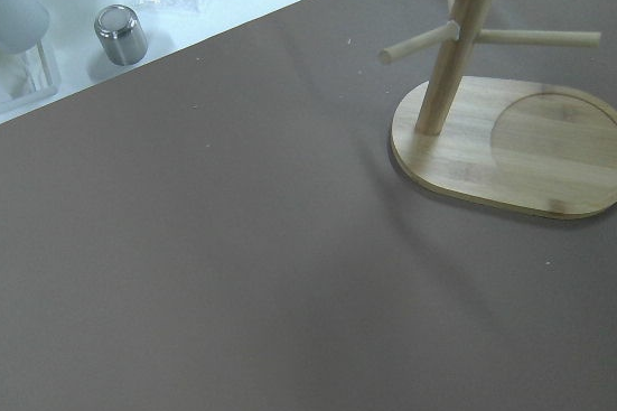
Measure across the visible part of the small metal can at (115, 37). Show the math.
Physical span ~ 5.7 cm
Edges: (101, 43), (140, 27)
Span in pixels = sqrt((140 - 101)**2 + (43 - 27)**2) = 42 px
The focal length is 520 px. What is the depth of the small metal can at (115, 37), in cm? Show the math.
Depth = focal length * physical span / span in pixels = 520 * 5.7 / 42 = 70.6 cm
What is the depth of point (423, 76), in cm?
52.3
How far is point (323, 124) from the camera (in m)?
0.514
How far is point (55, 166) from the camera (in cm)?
52.5
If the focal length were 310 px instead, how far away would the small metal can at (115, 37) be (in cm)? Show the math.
Depth = focal length * physical span / span in pixels = 310 * 5.7 / 42 = 42.1 cm
